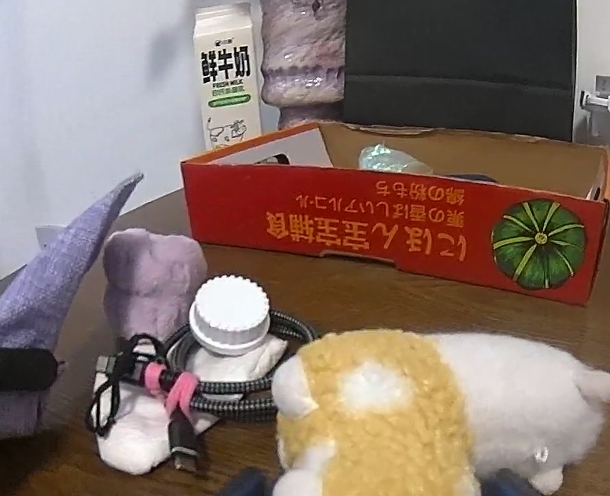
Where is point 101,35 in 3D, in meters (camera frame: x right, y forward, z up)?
(-0.408, 0.894, 0.437)

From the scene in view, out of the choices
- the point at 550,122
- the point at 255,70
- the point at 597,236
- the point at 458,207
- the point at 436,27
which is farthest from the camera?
the point at 255,70

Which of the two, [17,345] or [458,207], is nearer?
[17,345]

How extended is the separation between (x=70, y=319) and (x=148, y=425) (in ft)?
0.556

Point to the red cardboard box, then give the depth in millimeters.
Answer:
[399, 228], 330 millimeters

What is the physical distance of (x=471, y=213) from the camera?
29.9 centimetres

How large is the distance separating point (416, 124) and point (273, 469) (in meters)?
0.440

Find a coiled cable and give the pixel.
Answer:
[214, 378]

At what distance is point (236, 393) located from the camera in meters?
0.205

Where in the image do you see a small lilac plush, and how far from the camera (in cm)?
(149, 282), 25.0 cm

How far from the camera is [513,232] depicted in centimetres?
28.8

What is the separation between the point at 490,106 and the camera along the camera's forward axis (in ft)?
1.600

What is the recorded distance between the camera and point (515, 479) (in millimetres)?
103

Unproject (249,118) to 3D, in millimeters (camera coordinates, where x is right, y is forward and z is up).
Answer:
(-70, 611, 161)

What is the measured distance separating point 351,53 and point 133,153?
0.553 meters

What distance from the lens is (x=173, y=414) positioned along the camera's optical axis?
195 mm

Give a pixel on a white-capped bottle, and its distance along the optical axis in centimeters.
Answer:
(231, 320), 23.7 centimeters

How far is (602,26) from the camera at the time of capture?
0.485 metres

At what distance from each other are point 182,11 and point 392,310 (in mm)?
712

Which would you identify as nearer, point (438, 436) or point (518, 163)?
point (438, 436)

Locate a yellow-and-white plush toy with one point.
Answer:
(412, 426)

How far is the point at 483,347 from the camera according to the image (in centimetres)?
14.2
